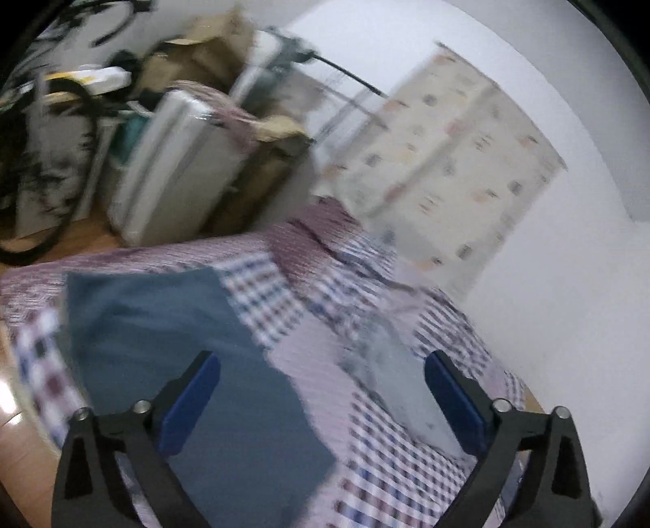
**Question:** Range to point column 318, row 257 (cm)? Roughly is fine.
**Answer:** 91 cm.

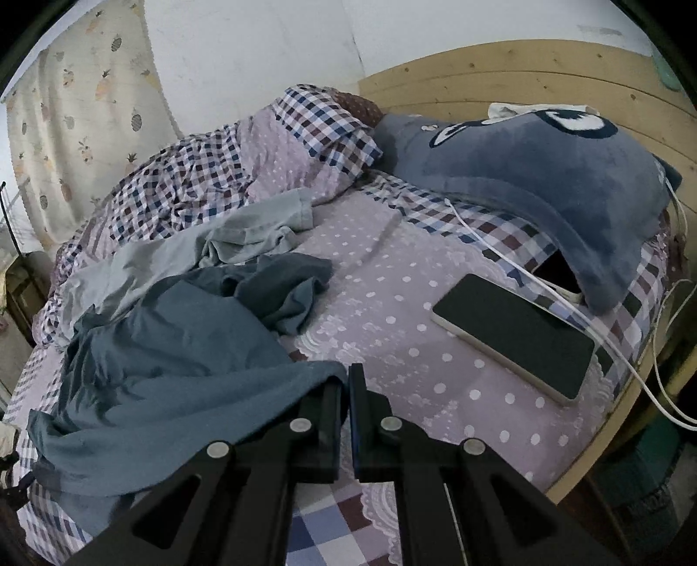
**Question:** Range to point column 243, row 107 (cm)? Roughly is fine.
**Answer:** 99 cm.

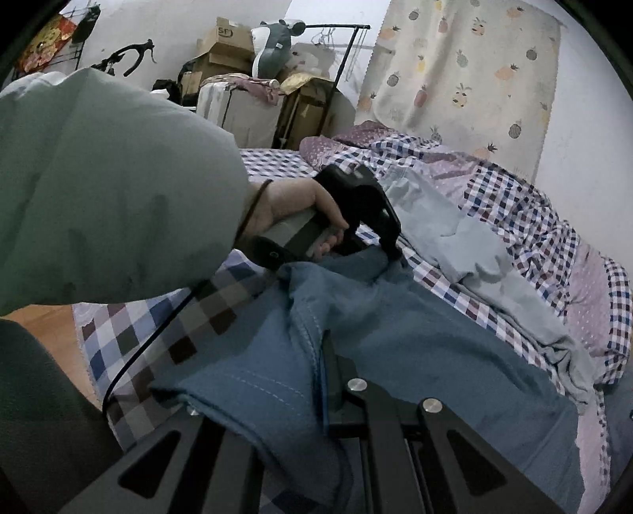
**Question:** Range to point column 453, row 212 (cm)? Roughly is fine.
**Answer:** 61 cm.

